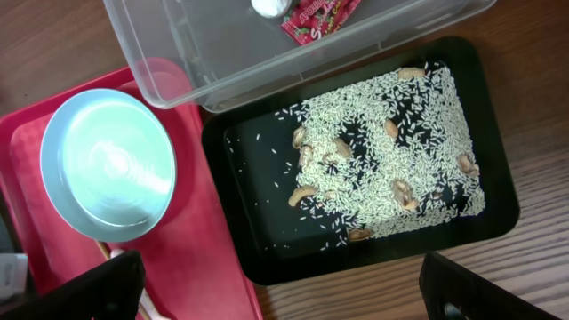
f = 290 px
(1) Based on this photo, what's the distance between the black tray at (498,213) and the spot at pixel (299,284)? (in inches) Answer in JSON.
Solution: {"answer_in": 8.5}
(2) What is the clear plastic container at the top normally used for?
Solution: Storing or holding small items
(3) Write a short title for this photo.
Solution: Tabletop with trays and containers
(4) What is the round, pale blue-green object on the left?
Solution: It is a shallow bowl or plate.
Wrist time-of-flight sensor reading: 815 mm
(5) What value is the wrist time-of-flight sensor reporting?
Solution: The wrist time-of-flight sensor is reporting 815 mm.
